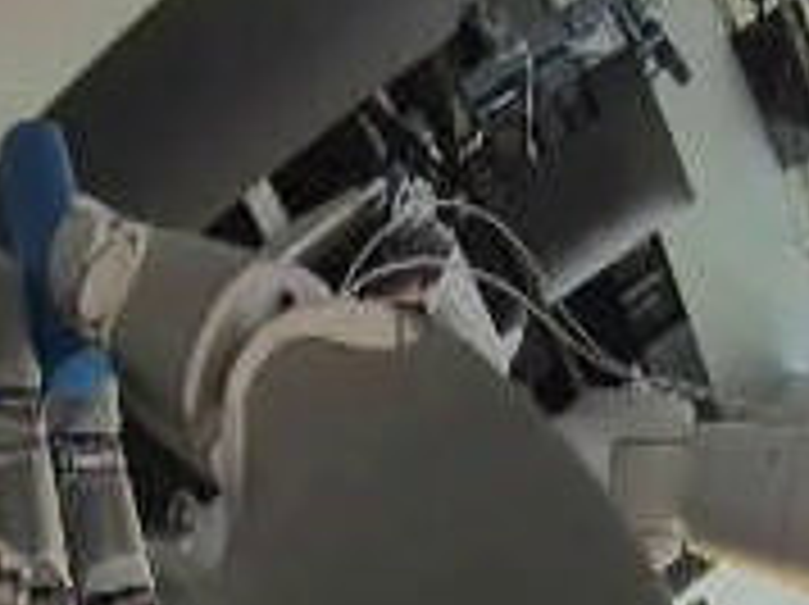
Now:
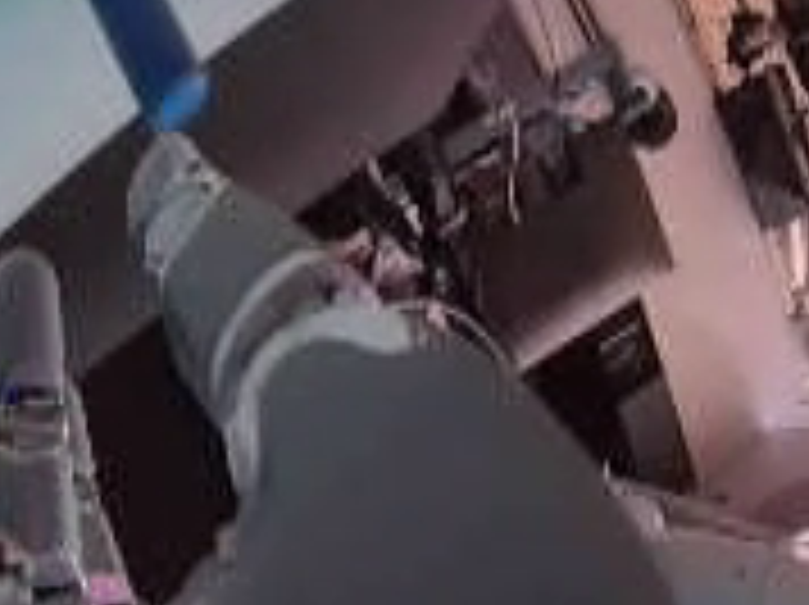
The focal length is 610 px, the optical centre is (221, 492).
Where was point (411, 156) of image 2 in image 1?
[426, 80]
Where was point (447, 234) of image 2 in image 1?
[468, 156]
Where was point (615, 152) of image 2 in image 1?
[631, 86]
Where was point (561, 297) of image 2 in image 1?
[584, 232]
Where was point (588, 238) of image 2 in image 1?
[608, 173]
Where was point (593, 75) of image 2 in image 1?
[605, 7]
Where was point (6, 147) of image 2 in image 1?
[51, 10]
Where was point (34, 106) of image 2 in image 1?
out of view
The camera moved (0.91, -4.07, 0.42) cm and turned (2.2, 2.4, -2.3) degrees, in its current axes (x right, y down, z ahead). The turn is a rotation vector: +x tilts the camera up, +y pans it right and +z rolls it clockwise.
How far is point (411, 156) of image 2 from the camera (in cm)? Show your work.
Same point in image 1: (426, 80)
Lens distortion: too large to triangulate
Depth by eye ≈ 66.2 cm
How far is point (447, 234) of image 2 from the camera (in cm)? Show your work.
Same point in image 1: (468, 156)
Lens distortion: too large to triangulate
Depth by eye ≈ 68.8 cm
